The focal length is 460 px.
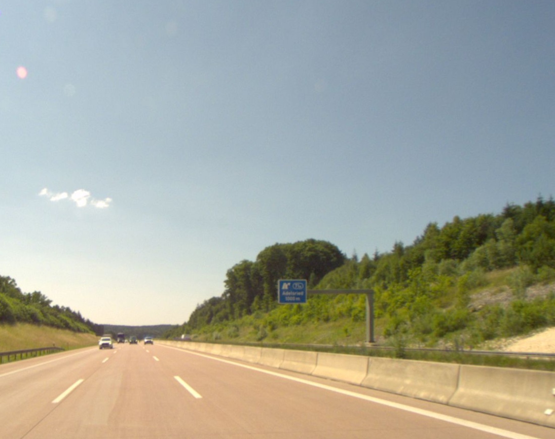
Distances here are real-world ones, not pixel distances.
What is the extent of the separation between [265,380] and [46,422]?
8.99 m

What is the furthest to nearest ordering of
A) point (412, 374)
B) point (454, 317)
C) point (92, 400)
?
point (454, 317) > point (412, 374) > point (92, 400)

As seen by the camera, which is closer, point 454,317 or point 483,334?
point 483,334

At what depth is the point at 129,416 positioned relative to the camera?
842cm

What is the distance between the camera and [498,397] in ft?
29.7

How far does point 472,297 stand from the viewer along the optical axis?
58878mm

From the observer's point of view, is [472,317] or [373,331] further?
[373,331]

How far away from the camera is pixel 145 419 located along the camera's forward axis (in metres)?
8.09

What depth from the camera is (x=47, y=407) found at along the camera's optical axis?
30.4ft

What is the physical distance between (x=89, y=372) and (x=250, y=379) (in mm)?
8306

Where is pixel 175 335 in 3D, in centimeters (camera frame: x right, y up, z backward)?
(-1590, -1762, -7103)

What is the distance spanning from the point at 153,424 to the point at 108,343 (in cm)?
5687

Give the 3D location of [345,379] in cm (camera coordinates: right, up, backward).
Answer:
(194, -464, -1408)

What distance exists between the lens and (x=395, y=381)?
12.0m

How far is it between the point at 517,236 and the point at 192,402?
87.8 m

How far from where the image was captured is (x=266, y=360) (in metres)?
22.1

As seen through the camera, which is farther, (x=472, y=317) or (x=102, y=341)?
(x=102, y=341)

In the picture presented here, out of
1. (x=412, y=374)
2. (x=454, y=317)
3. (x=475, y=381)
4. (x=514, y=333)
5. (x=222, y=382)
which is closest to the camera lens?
(x=475, y=381)

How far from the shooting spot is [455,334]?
169ft

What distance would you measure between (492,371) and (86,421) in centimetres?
770

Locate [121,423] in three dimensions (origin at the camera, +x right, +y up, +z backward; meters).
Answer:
(-2.80, -3.68, -7.71)

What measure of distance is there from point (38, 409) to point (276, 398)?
5877 millimetres

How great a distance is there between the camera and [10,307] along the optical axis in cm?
6400
